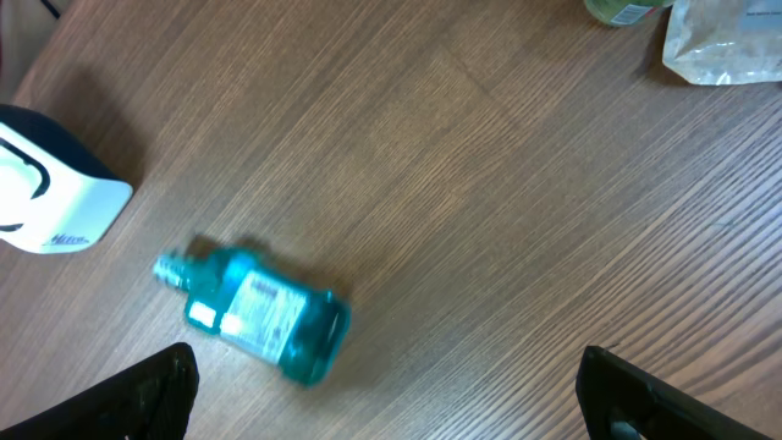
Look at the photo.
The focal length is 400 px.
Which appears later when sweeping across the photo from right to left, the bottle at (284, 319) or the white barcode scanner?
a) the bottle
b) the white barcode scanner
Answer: b
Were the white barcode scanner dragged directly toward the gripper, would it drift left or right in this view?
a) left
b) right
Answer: b
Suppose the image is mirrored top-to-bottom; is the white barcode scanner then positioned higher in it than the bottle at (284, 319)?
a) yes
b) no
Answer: b
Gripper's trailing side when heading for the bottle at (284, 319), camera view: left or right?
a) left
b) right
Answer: b
